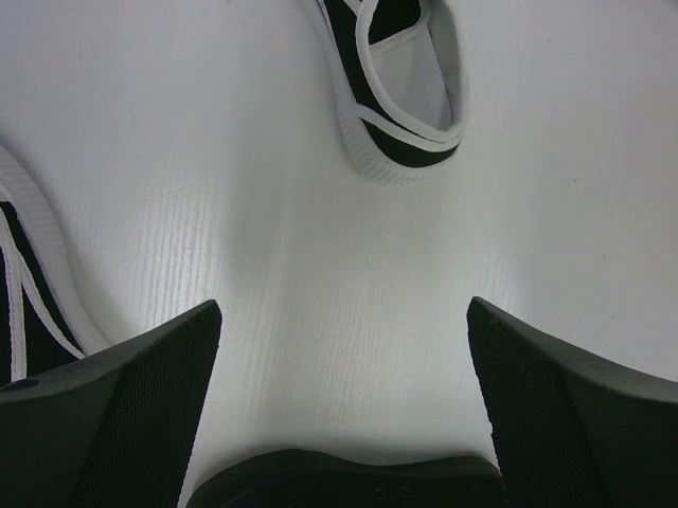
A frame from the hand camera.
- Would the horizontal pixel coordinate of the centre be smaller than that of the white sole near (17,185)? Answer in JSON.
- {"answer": "no"}
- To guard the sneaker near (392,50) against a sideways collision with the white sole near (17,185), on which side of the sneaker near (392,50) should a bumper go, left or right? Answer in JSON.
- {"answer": "left"}
